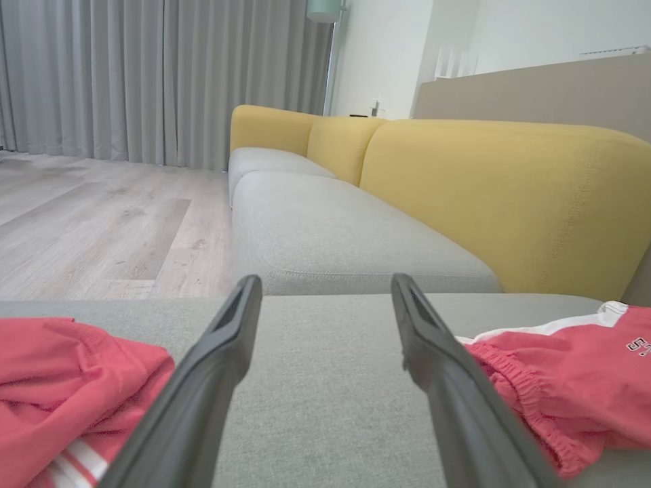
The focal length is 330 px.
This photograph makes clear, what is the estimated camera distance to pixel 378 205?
3.640ft

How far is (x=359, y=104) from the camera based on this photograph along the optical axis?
8.524ft

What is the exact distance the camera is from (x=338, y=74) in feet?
10.166

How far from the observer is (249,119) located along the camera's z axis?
265.5cm

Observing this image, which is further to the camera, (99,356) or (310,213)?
(310,213)

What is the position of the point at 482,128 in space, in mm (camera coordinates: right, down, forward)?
(451, -332, 959)

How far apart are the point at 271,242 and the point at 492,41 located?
5.542 ft

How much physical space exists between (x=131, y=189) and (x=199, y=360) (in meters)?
2.582

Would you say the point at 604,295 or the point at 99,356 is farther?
the point at 604,295

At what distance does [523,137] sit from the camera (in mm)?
807

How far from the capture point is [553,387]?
8.65 inches

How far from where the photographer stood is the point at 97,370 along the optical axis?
7.91 inches

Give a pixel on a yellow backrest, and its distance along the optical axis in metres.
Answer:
[500,189], 0.827 metres

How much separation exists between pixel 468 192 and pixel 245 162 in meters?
1.278

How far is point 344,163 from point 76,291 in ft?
4.477

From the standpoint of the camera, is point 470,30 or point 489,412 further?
point 470,30

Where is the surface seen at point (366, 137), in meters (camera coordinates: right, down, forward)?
(0.205, -0.528, 1.673)

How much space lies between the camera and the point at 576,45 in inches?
48.93
